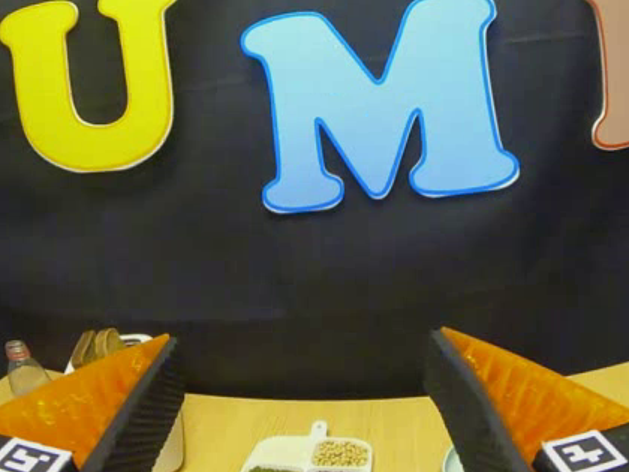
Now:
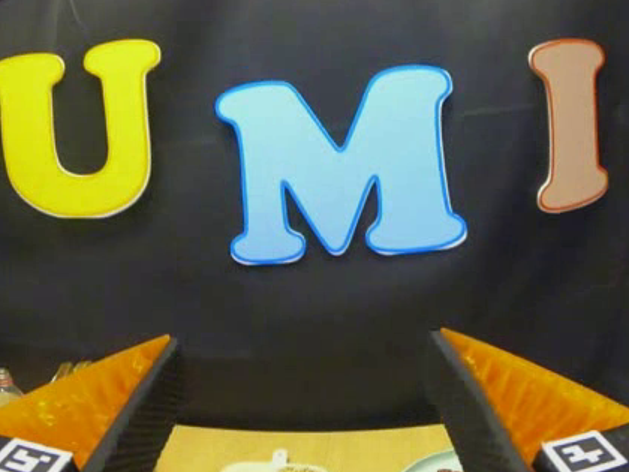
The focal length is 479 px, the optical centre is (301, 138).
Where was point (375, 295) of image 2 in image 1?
[421, 243]
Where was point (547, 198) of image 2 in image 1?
[602, 134]
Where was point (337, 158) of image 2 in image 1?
[375, 90]
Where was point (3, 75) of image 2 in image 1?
[15, 27]
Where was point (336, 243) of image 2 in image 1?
[377, 186]
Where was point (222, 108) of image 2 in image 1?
[247, 43]
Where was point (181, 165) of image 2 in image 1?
[206, 109]
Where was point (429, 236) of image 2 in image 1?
[478, 175]
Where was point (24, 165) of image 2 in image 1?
[40, 119]
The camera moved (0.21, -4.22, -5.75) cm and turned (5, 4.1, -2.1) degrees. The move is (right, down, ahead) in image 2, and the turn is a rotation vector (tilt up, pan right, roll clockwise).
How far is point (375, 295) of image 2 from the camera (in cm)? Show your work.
Match in image 1: (421, 243)
Lens distortion: too large to triangulate
Estimated depth ≈ 66.9 cm
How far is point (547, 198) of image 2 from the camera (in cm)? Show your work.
Match in image 1: (602, 134)
Lens distortion: too large to triangulate
Estimated depth ≈ 66.4 cm
